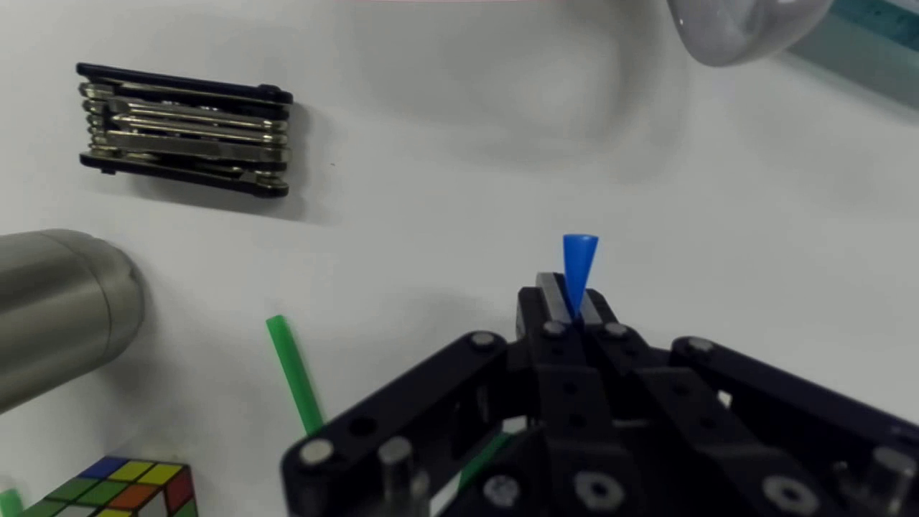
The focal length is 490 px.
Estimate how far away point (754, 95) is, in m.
0.18
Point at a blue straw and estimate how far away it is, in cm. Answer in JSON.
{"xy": [579, 251], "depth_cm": 14.9}
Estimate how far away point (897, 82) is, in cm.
17.5
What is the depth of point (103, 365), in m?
0.24
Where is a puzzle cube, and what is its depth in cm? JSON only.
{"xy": [133, 489], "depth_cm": 24.4}
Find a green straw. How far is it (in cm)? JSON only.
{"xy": [295, 374], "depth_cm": 23.7}
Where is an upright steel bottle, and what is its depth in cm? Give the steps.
Pixel: (62, 309)
Edges: (72, 230), (72, 379)
Apparent span = 379 − 230 = 149 px
Physical span ≈ 6.7 cm
Depth = focal length × physical span ÷ apparent span = 490 × 6.7 ÷ 149 = 22.0 cm
